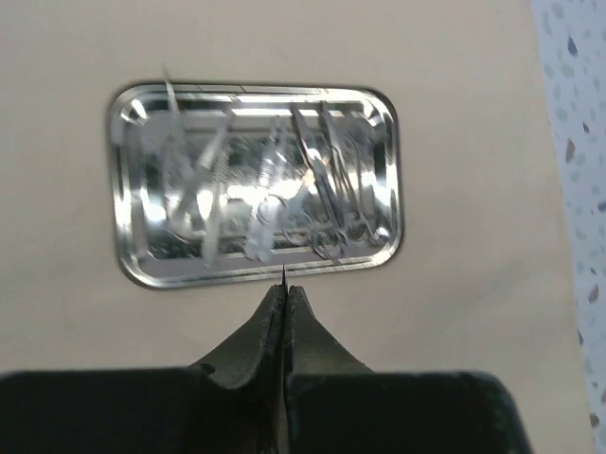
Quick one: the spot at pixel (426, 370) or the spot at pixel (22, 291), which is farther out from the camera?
The spot at pixel (426, 370).
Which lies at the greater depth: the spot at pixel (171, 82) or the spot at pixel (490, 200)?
The spot at pixel (490, 200).
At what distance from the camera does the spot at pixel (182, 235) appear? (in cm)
~29.5 cm.
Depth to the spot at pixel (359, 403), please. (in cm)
~3.2 cm.
